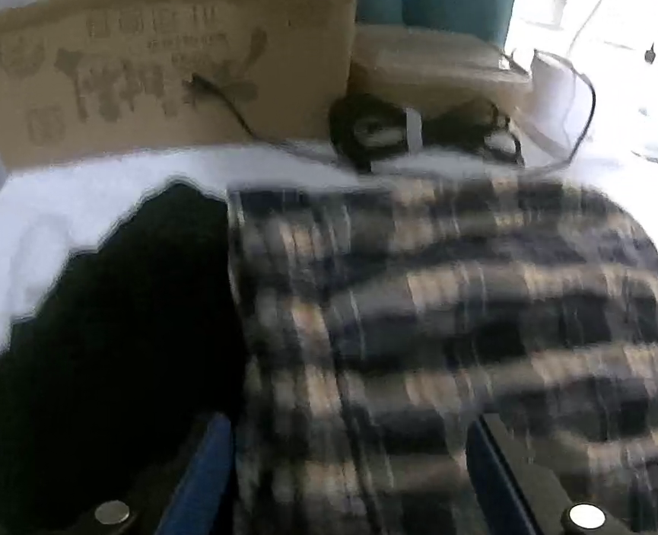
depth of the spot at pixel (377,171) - 31.1 cm
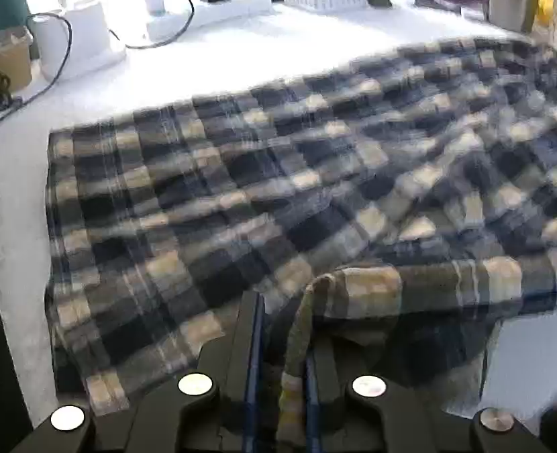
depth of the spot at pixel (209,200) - 24.4 cm
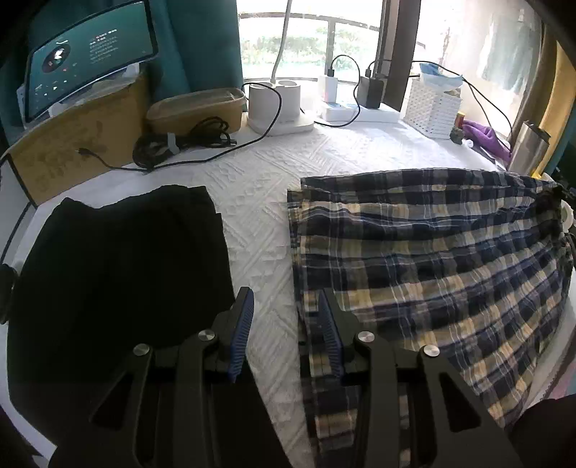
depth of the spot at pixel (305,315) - 14.4 cm
